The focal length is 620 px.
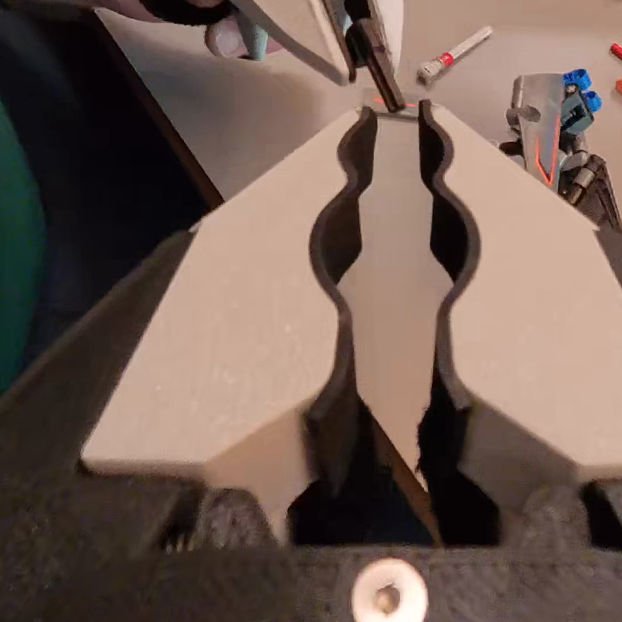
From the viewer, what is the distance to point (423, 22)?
13.03 inches

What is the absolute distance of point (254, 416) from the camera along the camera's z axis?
0.241 ft

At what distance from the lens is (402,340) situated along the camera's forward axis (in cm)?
26.0

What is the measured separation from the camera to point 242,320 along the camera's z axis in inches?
3.28

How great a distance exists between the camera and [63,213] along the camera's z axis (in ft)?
1.022

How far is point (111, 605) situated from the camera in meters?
0.058

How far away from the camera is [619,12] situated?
1.121 feet
